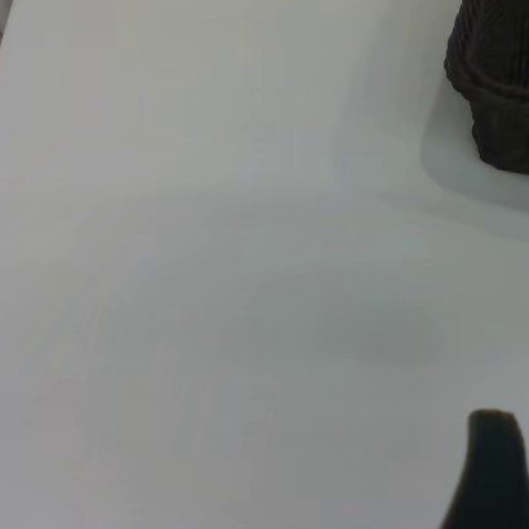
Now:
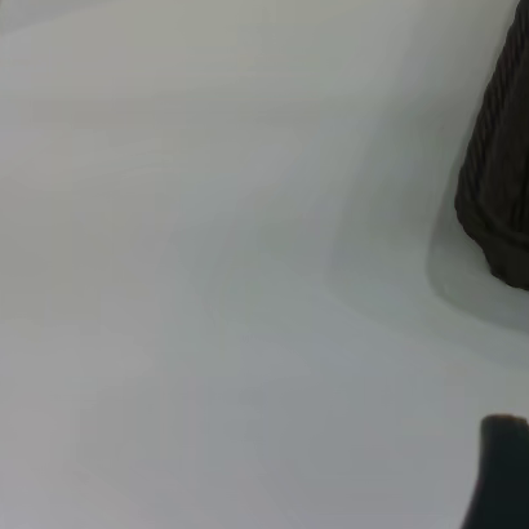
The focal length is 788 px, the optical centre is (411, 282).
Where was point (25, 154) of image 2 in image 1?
[47, 61]
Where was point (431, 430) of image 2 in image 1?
[426, 290]
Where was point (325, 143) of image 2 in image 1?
[324, 52]
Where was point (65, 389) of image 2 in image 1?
[85, 256]
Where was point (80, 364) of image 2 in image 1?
[99, 236]
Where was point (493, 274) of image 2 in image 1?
[481, 157]
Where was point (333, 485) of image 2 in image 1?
[336, 337]
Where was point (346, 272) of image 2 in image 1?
[345, 159]
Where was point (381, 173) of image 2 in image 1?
[376, 76]
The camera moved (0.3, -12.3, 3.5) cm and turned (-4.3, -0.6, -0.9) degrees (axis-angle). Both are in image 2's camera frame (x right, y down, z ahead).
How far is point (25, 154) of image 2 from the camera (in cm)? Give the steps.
Match in image 1: (47, 61)
Lens distortion: too large to triangulate
Depth by eye: about 53.5 cm
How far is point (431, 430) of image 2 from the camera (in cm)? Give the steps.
Match in image 1: (426, 290)
Lens distortion: small
With the camera's turn undone = (426, 290) rotated by (4.3, 0.6, 0.9) degrees = (435, 231)
Disparity in y = 231 - 430 = -199 px
Pixels from centre = 231 - 282 = -51 px
Depth = (focal length * move down - pixels from centre * move ahead) / disparity = (788 * (-12.3) - (-51) * 3.5) / (-199) = (-9692.4 - (-178.5)) / (-199) = -9513.9 / (-199) = 47.8 cm
